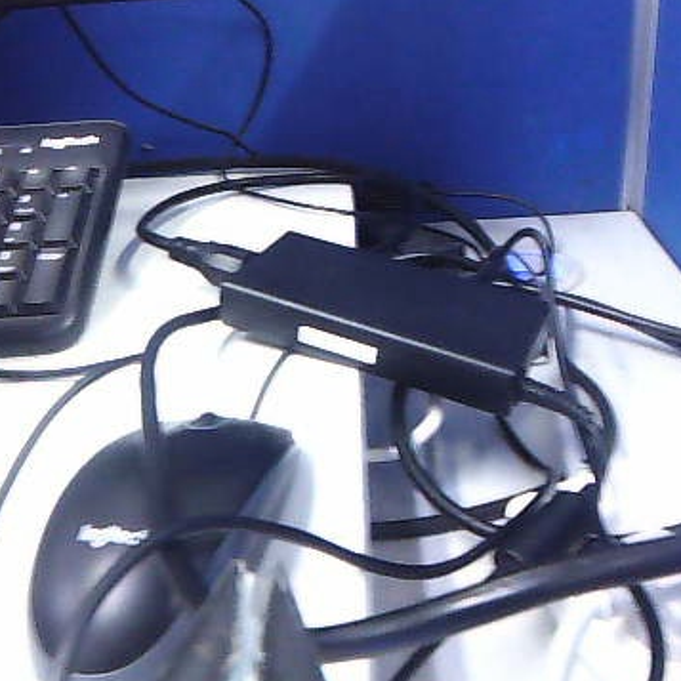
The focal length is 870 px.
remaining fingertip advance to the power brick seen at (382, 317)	8.6 in
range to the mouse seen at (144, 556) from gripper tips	5.0 in
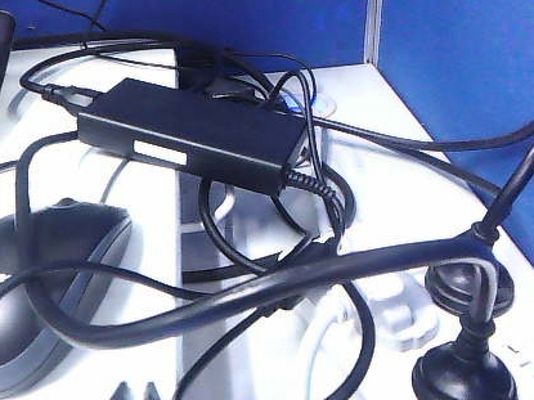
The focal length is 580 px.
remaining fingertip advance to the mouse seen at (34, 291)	3.3 in
